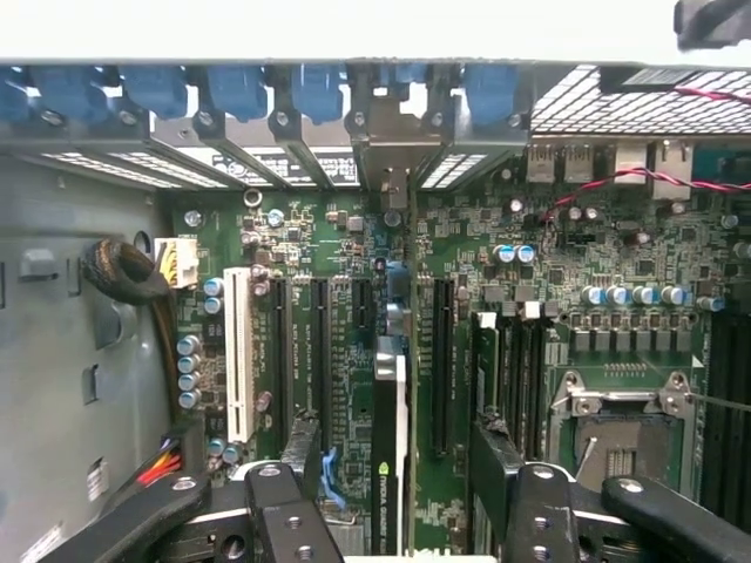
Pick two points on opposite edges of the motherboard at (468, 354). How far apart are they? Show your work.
Actual size ≈ 27.1 cm
Edge pixels: (182, 390), (709, 324)
Size in the image = √((709 - 182)² + (390 - 324)²) = 531 px
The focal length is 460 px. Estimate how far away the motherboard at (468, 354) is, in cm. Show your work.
Distance = focal length × actual size / size in the image = 460 × 27.1 / 531 = 23.5 cm
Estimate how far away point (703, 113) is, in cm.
16.2
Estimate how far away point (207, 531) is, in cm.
8.4
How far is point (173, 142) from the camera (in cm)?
13.2
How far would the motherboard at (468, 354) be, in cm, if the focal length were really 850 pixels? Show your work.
Distance = focal length × actual size / size in the image = 850 × 27.1 / 531 = 43.4 cm
